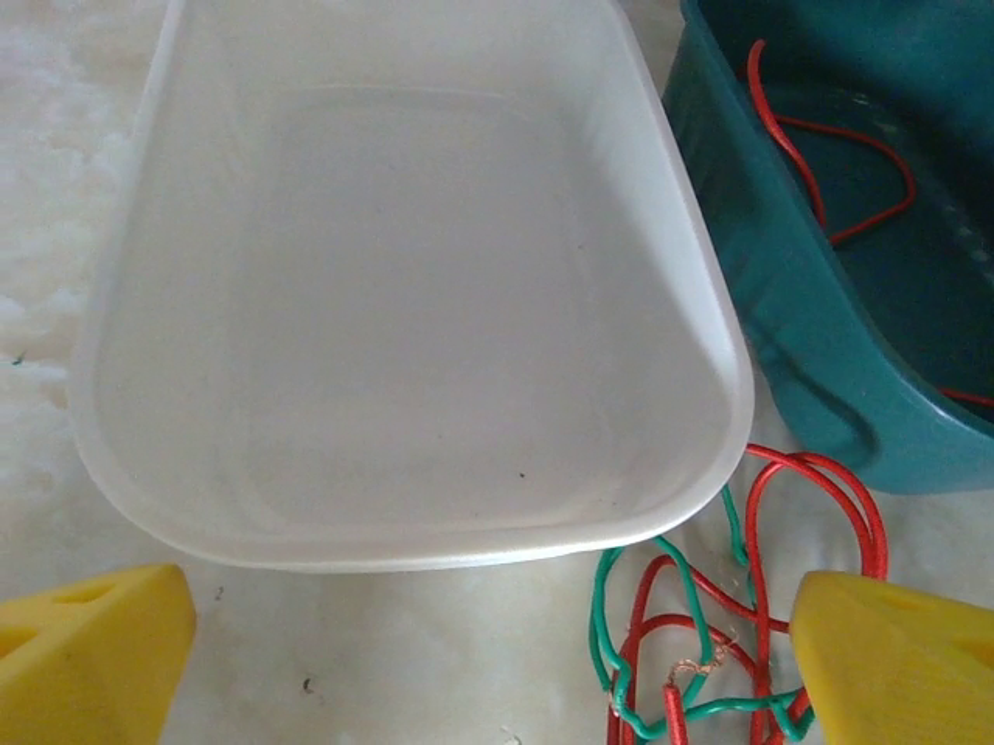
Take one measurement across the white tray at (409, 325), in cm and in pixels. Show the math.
True span ~ 16.4 cm
Opposite edges: (95, 285), (722, 285)
Span in pixels = 722 - 95 = 627 px
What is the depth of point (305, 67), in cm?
27.9
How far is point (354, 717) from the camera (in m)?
0.164
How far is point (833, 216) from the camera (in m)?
0.286
